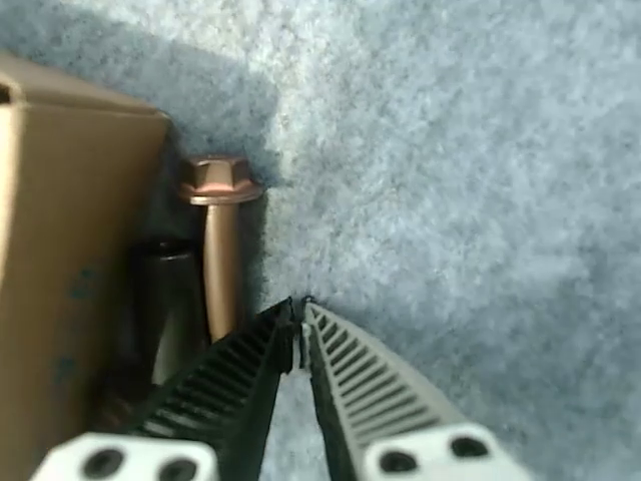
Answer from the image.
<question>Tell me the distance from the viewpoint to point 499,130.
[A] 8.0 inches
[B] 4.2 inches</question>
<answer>B</answer>
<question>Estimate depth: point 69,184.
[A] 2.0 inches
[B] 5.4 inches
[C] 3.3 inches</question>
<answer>C</answer>
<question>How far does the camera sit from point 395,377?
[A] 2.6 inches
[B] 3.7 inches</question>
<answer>B</answer>
